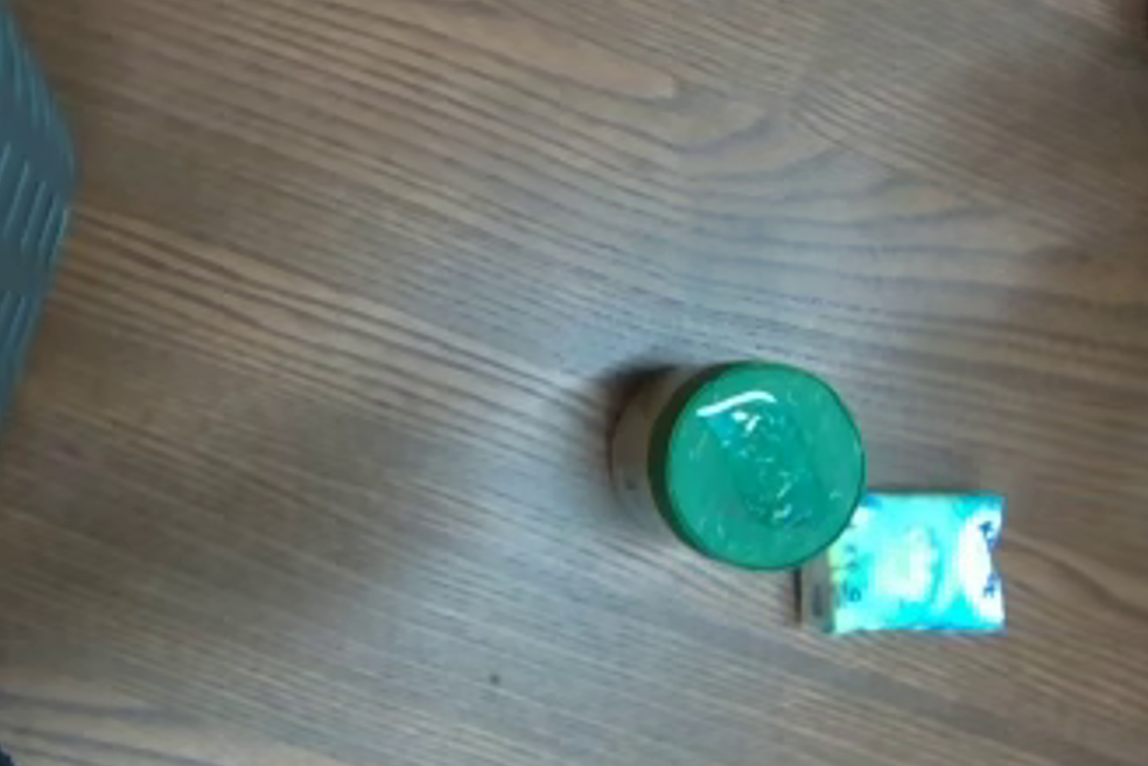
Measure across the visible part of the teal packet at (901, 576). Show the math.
Actual size ≈ 4.8 cm
Endpoints: (901, 494), (901, 627)
Size in pixels = 627 - 494 = 133 px
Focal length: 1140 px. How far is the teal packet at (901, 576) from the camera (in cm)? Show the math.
Distance = focal length * actual size / size in pixels = 1140 * 4.8 / 133 = 41.1 cm
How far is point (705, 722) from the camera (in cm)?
43.4
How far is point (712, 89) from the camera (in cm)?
44.3
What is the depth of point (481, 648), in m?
0.42
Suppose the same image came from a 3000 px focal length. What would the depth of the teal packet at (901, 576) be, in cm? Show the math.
Distance = focal length * actual size / size in pixels = 3000 * 4.8 / 133 = 108.3 cm
